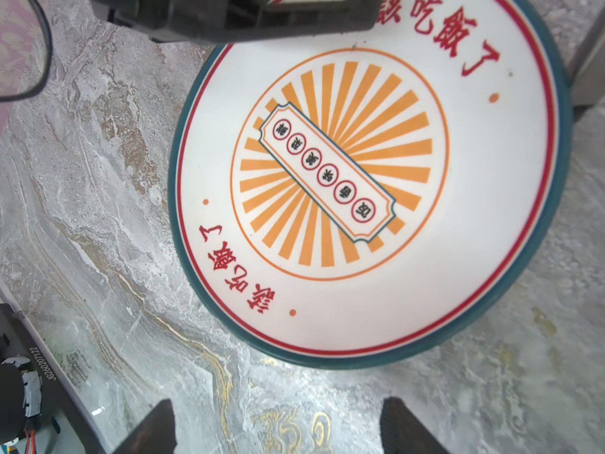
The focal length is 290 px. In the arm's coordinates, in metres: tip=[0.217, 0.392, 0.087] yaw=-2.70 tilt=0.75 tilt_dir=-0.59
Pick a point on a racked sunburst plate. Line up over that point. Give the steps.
Racked sunburst plate: at (366, 172)
Going straight down, the gripper lands at: (330, 367)
Error right in the image ≈ 0.026 m
Error up in the image ≈ 0.097 m
Image right, in the arm's axes = (cos(yaw), sin(yaw)) = (cos(-2.70), sin(-2.70)) = (-0.904, -0.427)
Image up, in the arm's axes = (-sin(yaw), cos(yaw)) = (0.427, -0.904)
Move = error right × image right + error up × image up = 0.026 × (-0.904, -0.427) + 0.097 × (0.427, -0.904) = (0.018, -0.099) m
Target = tip + move = (0.217, 0.392) + (0.018, -0.099) = (0.235, 0.293) m
Distance to move = √(0.018² + (-0.099)²) = 0.101 m
Lined up before the move (within 0.02 m)? 0.101 ≥ 0.02, so no
